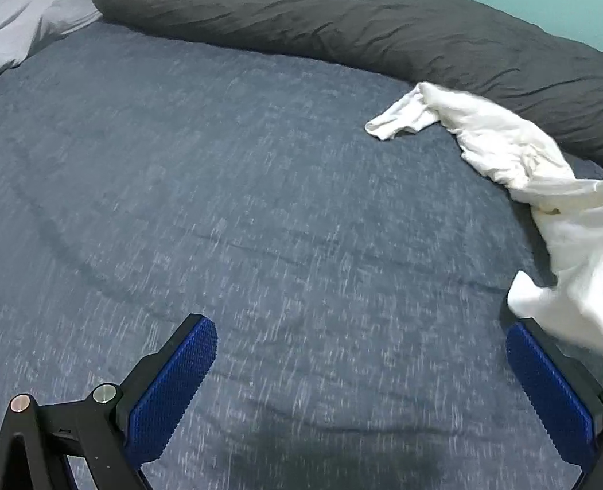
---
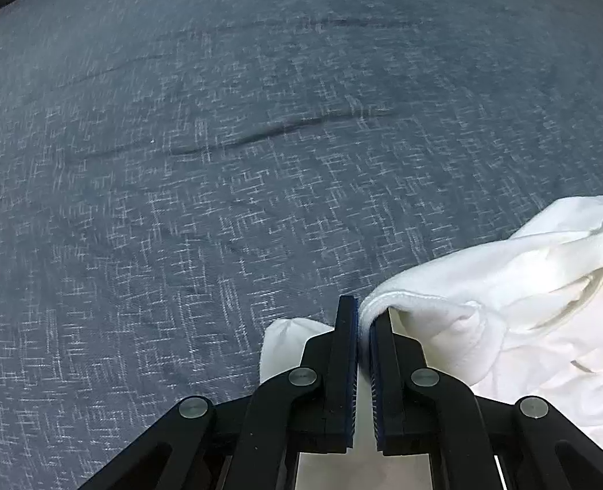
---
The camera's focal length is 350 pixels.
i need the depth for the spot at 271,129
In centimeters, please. 28.8 centimeters
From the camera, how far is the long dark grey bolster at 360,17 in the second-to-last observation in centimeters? 54.3 centimeters
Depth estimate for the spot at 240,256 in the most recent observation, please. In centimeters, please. 23.8 centimeters
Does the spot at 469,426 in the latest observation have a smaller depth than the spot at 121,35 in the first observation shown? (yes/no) yes
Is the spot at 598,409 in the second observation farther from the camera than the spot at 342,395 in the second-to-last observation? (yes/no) no
